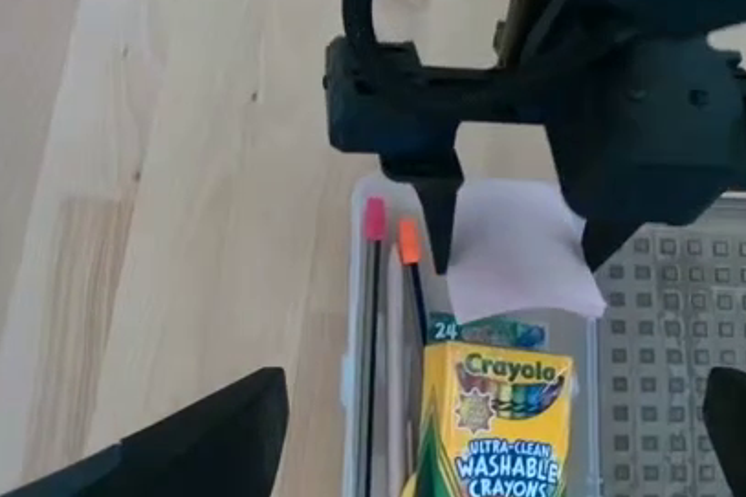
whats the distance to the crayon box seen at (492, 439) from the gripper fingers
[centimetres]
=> 17.3 cm
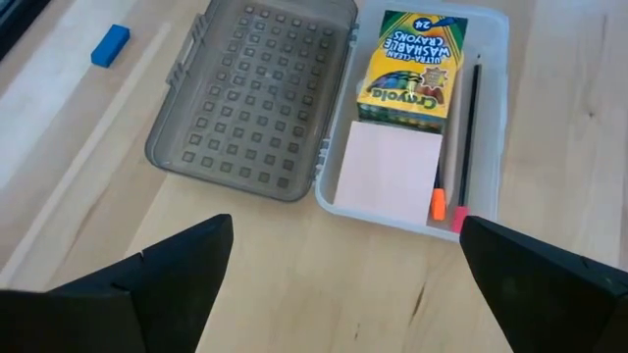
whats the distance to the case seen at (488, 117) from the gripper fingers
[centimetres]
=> 23.3 cm
